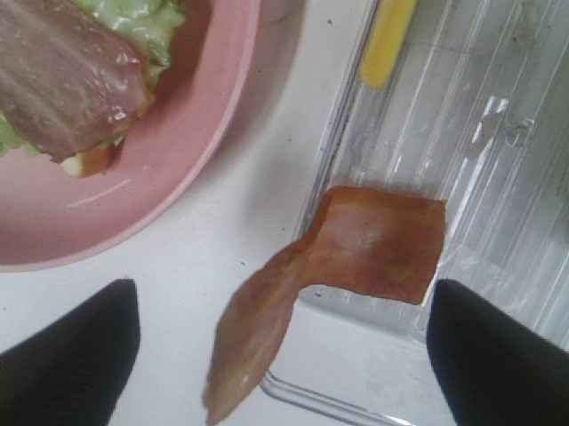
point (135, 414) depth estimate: 0.21 metres
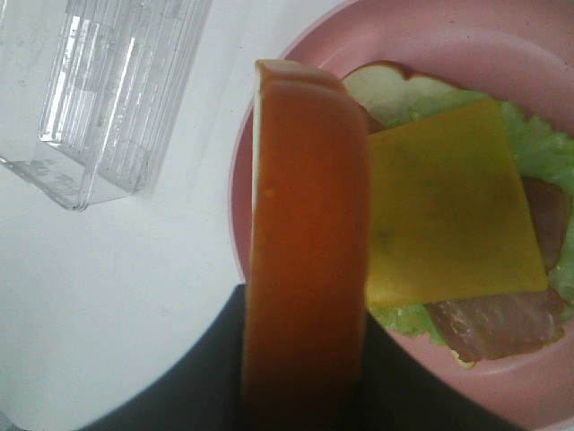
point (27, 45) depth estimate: 0.35 metres
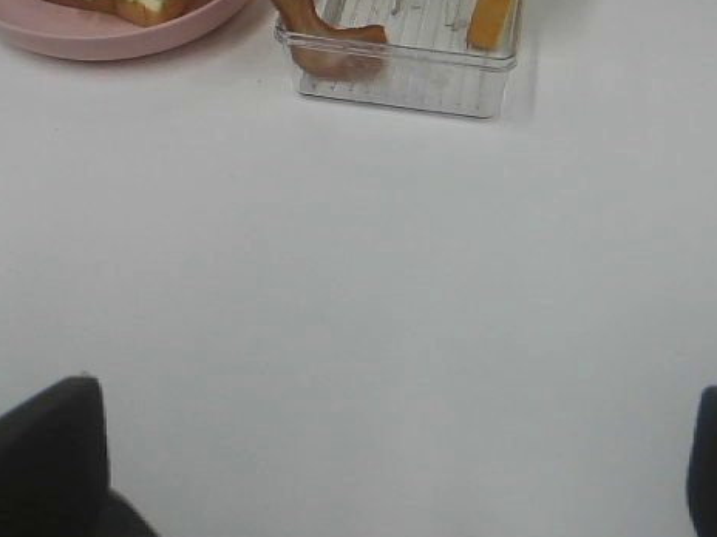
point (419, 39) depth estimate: 0.48 metres
